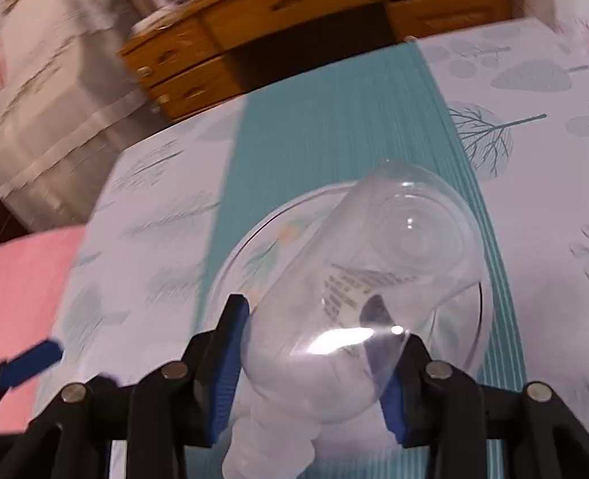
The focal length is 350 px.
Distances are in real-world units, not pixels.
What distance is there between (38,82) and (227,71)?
0.836 m

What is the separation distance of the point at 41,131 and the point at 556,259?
1629 millimetres

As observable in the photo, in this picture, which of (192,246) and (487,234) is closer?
(487,234)

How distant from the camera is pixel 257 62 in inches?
36.47

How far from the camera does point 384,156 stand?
0.274 m

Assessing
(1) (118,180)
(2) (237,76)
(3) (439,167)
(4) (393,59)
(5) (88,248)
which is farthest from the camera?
(2) (237,76)

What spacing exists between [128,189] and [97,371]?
253mm

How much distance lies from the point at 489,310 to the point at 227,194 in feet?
0.829

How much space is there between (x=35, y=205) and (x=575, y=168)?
213.5cm

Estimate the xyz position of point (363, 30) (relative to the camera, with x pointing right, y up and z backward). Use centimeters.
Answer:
(18.1, 55.0, -78.9)

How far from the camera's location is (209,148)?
397 millimetres

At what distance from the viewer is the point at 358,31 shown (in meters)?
0.794

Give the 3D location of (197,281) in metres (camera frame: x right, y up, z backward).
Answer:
(-0.083, -0.036, -0.288)

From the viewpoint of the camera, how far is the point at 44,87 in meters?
1.007

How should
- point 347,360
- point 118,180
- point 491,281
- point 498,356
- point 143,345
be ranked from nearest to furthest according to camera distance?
1. point 347,360
2. point 498,356
3. point 491,281
4. point 143,345
5. point 118,180

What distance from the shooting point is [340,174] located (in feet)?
0.935

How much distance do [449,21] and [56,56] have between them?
1316 millimetres

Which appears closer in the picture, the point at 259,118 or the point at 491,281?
the point at 491,281

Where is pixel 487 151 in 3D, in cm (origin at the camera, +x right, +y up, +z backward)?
(14.9, 6.5, -23.2)

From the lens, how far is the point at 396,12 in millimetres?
722

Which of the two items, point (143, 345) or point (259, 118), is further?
point (259, 118)

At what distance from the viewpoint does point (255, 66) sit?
36.95 inches

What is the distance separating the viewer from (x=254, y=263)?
271 mm
